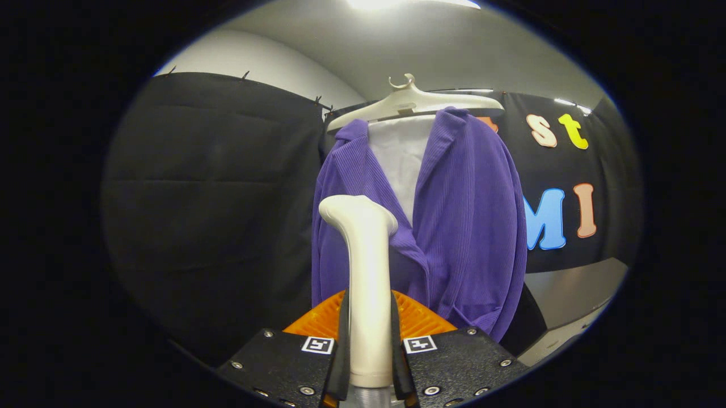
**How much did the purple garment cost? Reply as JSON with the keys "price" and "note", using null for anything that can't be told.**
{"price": null, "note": "The price can't be told from the photo."}

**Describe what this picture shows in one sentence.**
A gripper holds a cream-coloured handheld tool upright in front of a purple jacket on a hanger, with black curtains and colourful letters behind.

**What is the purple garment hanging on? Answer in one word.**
Hanger

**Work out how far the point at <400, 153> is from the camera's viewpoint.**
28.4cm.

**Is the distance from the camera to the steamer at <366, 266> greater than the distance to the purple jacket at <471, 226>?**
No.

